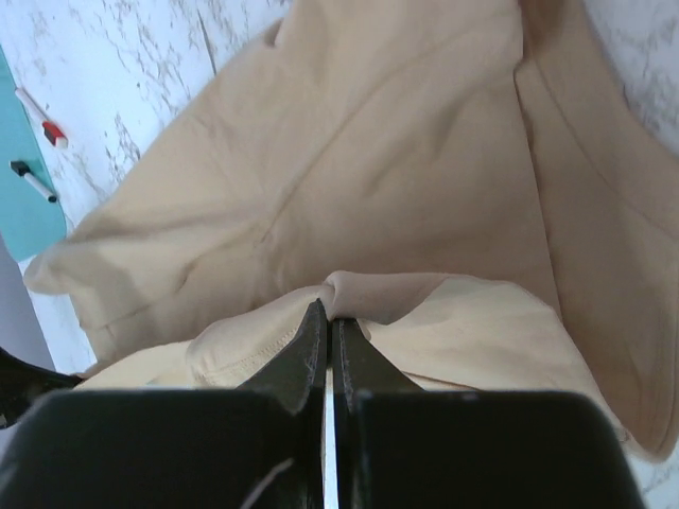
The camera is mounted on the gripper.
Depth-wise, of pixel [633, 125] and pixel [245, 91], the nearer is pixel [633, 125].
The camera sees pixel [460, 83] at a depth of 8.6 inches.
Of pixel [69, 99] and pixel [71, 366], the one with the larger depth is pixel [71, 366].
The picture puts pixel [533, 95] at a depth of 7.9 inches.
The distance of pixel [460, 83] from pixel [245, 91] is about 6.3 inches.
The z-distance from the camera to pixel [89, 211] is 19.3 inches.
